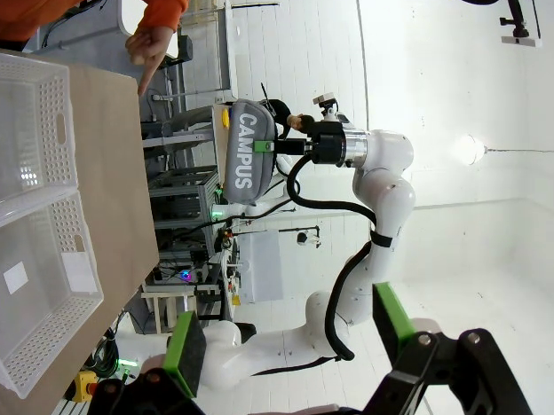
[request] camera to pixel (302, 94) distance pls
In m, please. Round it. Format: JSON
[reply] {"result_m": 3.66}
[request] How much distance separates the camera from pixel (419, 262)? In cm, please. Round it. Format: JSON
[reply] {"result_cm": 417}
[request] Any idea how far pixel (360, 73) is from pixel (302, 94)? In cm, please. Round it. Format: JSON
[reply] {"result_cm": 75}
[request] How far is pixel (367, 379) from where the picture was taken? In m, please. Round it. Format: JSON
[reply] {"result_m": 2.52}
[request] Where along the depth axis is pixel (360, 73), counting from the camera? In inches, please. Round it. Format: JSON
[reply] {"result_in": 140}
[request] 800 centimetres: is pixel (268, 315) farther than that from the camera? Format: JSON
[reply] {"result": false}
